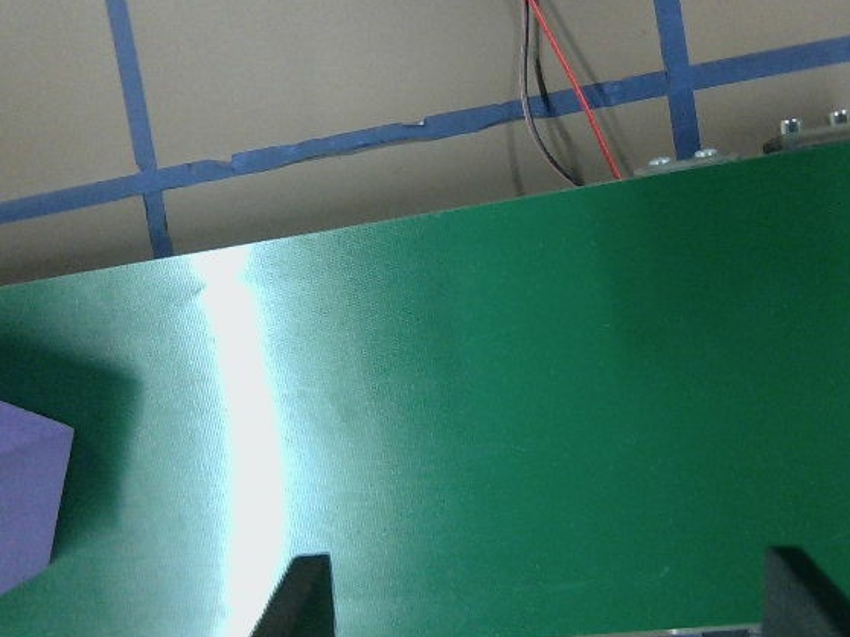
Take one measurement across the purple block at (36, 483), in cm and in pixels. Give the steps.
True size ~ 6.1 cm
Edge pixels: (36, 415), (36, 573)
Size in pixels = 573 - 415 = 158 px
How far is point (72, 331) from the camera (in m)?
0.257
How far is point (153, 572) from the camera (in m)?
0.261
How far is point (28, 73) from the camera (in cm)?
32.4
